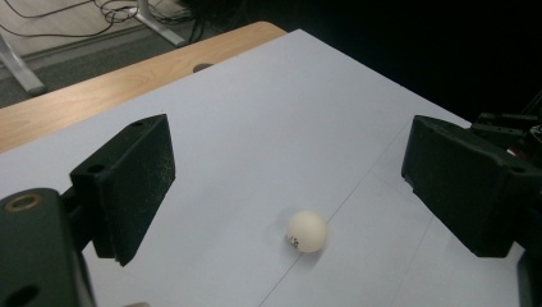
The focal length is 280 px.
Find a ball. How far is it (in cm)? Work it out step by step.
Location: (307, 230)
Edge pixels: (307, 210), (307, 252)
Size in the image = 252 - 210 = 42 px
Real size ≈ 3.9 cm
Depth = focal length * real size / size in the image = 280 * 3.9 / 42 = 26.0 cm
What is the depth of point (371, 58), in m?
1.228
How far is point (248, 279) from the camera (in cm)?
25.4
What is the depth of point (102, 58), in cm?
152.4
